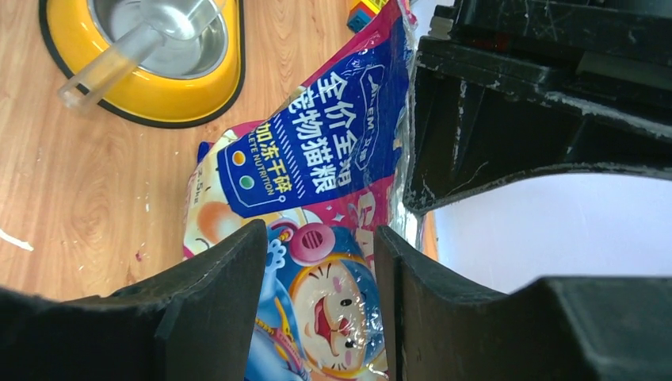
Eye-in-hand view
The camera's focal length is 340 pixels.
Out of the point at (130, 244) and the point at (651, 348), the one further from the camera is the point at (130, 244).
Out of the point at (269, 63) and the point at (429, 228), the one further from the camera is the point at (429, 228).
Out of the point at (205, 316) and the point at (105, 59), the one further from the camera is the point at (105, 59).
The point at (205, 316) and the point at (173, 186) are 0.339 m apart.
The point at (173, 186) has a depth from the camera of 0.379 m.
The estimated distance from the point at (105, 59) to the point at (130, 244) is 0.177 m.
